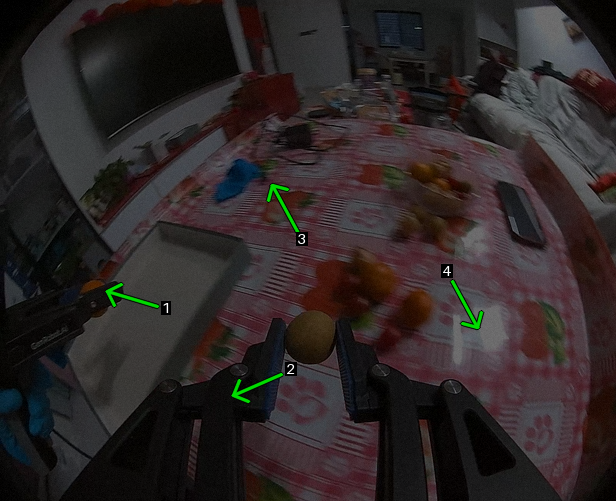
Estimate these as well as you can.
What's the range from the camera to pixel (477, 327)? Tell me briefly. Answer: Somewhere near 19.1 centimeters.
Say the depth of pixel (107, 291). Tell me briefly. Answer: 15.0 centimeters from the camera.
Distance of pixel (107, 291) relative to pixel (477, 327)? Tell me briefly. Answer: Estimated: 34.9 centimeters.
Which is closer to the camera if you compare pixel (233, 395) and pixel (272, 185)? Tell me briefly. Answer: Pixel (233, 395), I think.
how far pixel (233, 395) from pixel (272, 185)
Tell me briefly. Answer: It comes to 38.8 centimeters.
